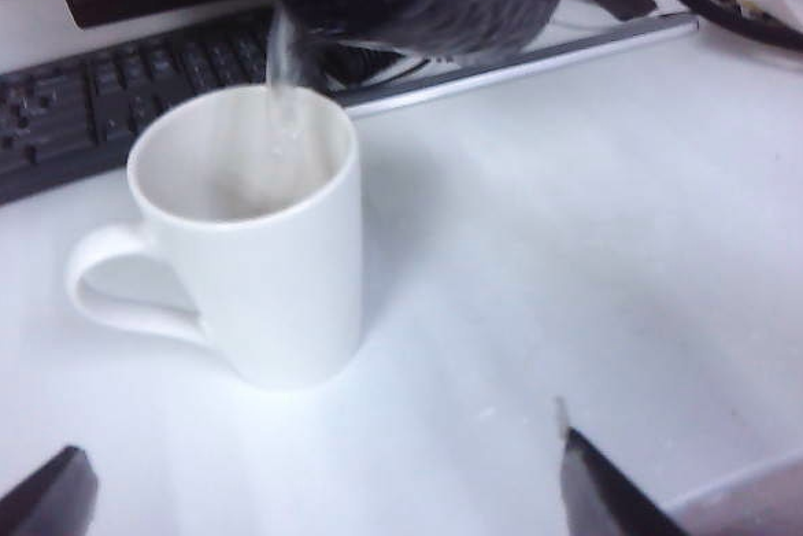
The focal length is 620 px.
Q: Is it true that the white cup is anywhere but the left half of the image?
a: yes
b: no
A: b
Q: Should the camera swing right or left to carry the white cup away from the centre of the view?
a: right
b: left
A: a
